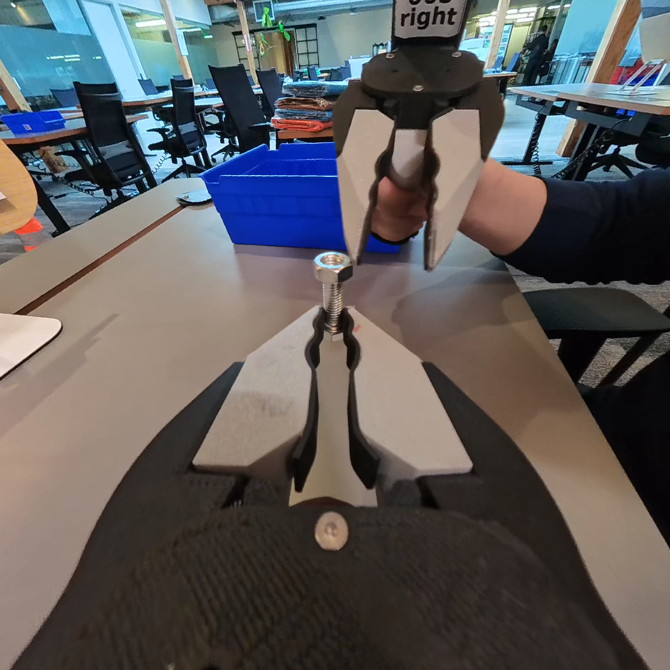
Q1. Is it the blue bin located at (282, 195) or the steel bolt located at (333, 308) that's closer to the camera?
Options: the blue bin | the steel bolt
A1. the steel bolt

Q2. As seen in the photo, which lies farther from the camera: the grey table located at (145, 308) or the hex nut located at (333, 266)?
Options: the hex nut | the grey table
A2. the grey table

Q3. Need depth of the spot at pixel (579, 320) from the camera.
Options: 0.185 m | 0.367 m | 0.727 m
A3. 0.367 m

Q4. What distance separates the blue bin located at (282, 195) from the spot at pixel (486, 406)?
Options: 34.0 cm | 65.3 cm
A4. 34.0 cm

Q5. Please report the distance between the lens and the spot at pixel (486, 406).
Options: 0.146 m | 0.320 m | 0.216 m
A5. 0.216 m

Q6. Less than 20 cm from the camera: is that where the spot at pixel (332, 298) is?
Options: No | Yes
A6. Yes

